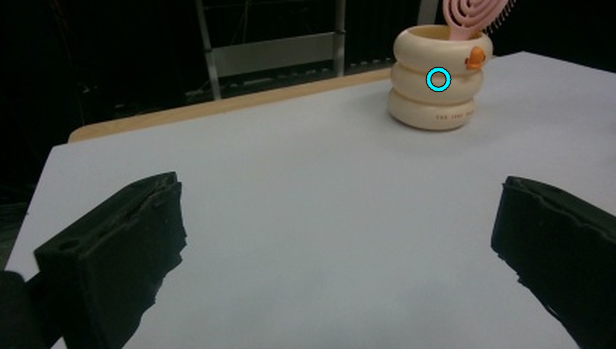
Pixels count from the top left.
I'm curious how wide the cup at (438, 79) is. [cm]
That'd be about 9.7 centimetres.
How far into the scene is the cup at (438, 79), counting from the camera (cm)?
33.0 centimetres, roughly.
